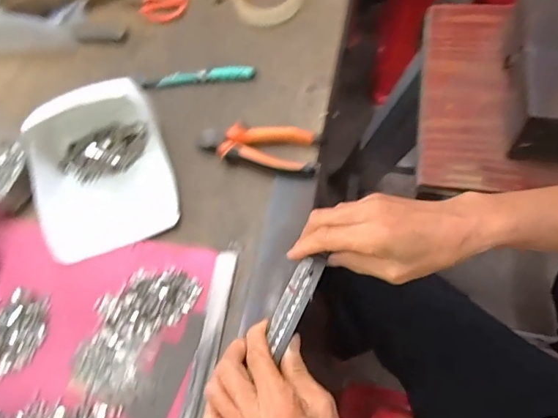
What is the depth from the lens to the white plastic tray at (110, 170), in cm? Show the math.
Opposite edges: (70, 91), (123, 247)
Physical size across the view ≈ 18.6 cm
Size in pixels = √((123 - 70)² + (247 - 91)²) = 165 px
Focal length ≈ 430 px
Distance from the camera = focal length × physical size / size in pixels = 430 × 18.6 / 165 = 48.5 cm
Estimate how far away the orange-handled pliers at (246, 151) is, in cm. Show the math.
Opposite edges: (198, 146), (317, 166)
Physical size across the view ≈ 14.2 cm
Size in pixels = √((317 - 198)² + (166 - 146)²) = 121 px
Distance from the camera = focal length × physical size / size in pixels = 430 × 14.2 / 121 = 50.5 cm
